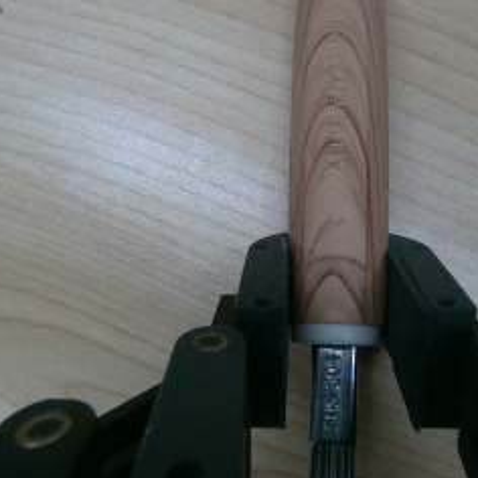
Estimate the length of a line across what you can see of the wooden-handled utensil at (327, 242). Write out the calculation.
Real span ≈ 1.9 cm
Opposite edges: (292, 242), (385, 242)
Apparent span = 385 − 292 = 93 px
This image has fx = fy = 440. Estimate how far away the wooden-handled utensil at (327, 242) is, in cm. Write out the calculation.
Distance = focal length × real span / apparent span = 440 × 1.9 / 93 = 9.0 cm
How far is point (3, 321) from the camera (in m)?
0.111
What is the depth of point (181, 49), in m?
0.122
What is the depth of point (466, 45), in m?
0.121
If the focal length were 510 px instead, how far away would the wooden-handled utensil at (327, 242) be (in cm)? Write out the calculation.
Distance = focal length × real span / apparent span = 510 × 1.9 / 93 = 10.4 cm
